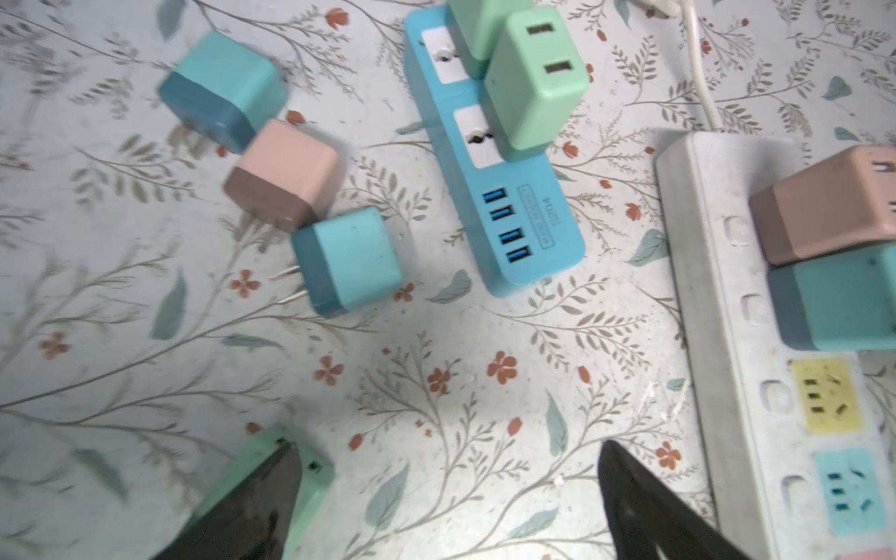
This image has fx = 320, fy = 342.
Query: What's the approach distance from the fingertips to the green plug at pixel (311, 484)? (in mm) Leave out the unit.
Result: 29
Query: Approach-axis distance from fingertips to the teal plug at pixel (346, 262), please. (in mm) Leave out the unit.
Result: 77
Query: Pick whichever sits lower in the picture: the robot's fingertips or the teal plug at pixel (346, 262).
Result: the robot's fingertips
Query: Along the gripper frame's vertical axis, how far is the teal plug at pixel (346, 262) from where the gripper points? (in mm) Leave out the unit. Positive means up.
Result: 28
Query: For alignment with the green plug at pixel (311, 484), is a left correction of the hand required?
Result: yes
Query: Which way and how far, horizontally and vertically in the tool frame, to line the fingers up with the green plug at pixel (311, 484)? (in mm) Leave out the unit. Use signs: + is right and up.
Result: -62, -55
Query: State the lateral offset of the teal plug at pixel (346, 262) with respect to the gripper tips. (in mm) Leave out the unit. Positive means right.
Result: -47
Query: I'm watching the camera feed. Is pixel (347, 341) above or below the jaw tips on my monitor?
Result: above
